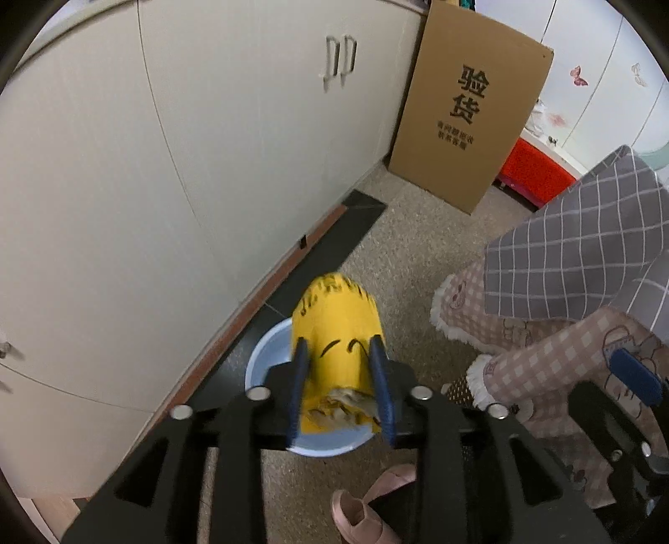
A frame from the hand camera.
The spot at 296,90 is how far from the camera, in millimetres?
371 millimetres
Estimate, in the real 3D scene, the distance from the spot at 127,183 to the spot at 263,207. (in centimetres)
32 centimetres
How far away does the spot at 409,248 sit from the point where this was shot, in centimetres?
88 centimetres
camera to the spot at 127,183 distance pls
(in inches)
9 inches
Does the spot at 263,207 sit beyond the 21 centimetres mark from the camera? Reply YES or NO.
YES
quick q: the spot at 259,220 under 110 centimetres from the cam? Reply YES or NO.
YES
